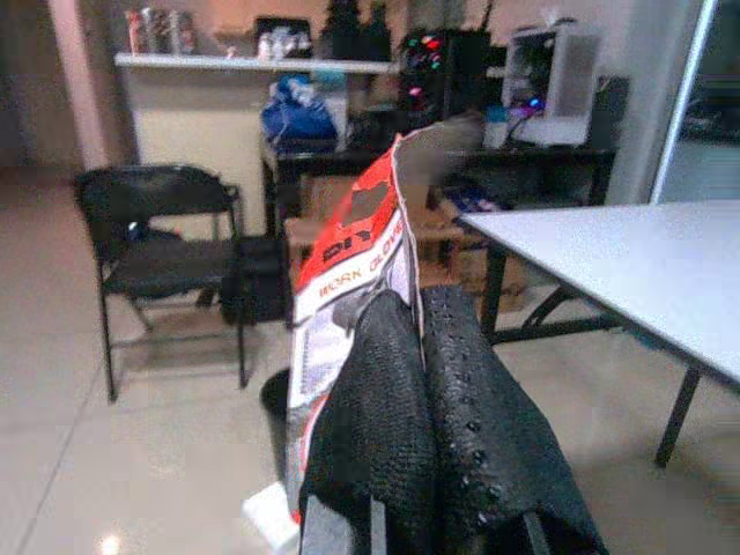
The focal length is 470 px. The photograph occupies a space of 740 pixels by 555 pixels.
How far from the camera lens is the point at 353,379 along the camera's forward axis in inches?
2.78

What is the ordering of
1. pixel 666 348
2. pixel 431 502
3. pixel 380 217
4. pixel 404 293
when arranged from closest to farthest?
1. pixel 431 502
2. pixel 404 293
3. pixel 380 217
4. pixel 666 348

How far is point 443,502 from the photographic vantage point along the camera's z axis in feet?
0.19

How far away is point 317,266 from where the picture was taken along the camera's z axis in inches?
6.09

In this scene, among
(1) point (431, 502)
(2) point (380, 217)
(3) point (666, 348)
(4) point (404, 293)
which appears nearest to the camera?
(1) point (431, 502)

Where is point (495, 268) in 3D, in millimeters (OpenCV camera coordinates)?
(217, -15, 824)

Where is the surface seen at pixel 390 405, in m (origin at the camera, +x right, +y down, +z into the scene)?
(0.003, 0.017, 0.064)

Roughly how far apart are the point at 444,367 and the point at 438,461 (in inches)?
0.57

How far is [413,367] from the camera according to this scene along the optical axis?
0.230 ft

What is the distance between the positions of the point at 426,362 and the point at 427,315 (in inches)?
0.46

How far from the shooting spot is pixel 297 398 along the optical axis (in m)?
0.14

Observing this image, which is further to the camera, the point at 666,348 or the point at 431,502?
the point at 666,348

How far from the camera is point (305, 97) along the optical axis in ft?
5.62

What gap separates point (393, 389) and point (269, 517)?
1105 mm

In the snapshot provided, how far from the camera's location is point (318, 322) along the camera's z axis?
143 millimetres

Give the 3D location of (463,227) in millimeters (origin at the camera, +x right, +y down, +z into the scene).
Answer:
(162, -89, 833)

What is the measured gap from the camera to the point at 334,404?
0.07m

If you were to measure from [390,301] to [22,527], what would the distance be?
1.21 metres

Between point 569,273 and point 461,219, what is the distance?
267 mm

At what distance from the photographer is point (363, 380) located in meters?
0.07

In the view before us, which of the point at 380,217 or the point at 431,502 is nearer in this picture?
the point at 431,502
